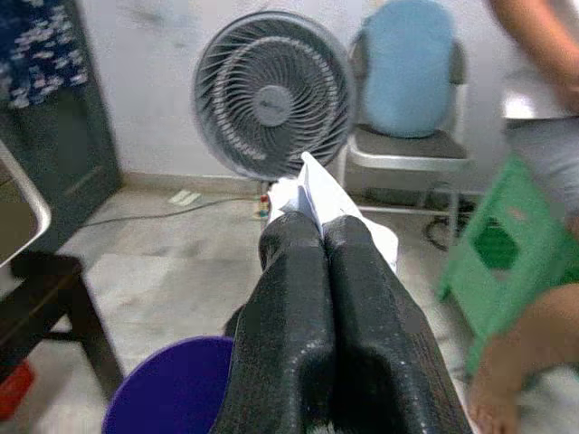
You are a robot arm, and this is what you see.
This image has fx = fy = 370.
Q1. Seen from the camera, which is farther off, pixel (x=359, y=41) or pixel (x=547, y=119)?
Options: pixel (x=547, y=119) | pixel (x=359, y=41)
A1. pixel (x=359, y=41)

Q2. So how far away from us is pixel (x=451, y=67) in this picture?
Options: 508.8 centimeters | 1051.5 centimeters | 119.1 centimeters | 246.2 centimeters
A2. 119.1 centimeters

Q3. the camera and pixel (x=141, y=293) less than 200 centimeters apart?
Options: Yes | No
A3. Yes

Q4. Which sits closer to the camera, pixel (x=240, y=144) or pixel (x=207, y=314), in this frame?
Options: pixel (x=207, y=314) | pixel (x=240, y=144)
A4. pixel (x=240, y=144)

